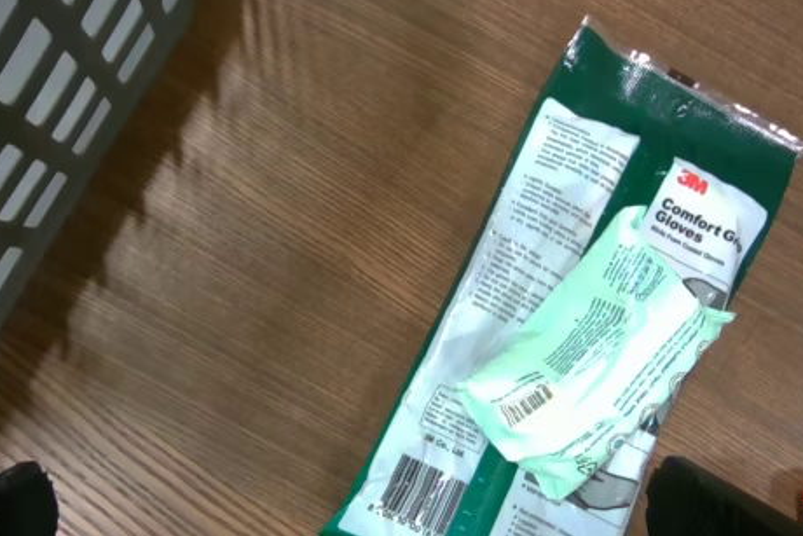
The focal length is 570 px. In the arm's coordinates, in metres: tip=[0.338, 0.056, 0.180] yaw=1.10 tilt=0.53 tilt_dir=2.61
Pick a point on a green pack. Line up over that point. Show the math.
Green pack: at (446, 528)
Where the gripper would land: (338, 388)
Error right in the picture ≈ 0.052 m
Error up in the picture ≈ -0.064 m
Picture right, in the arm's axes = (cos(yaw), sin(yaw)) = (cos(1.10), sin(1.10)) = (0.454, 0.891)
Picture up, in the arm's axes = (-sin(yaw), cos(yaw)) = (-0.891, 0.454)
Move = error right × picture right + error up × picture up = 0.052 × (0.454, 0.891) + (-0.064) × (-0.891, 0.454) = (0.081, 0.017) m
Goal = tip + move = (0.338, 0.056) + (0.081, 0.017) = (0.419, 0.073) m
Distance to move = √(0.081² + 0.017²) = 0.083 m
Lined up before the move (within 0.02 m)? 0.083 ≥ 0.02, so no
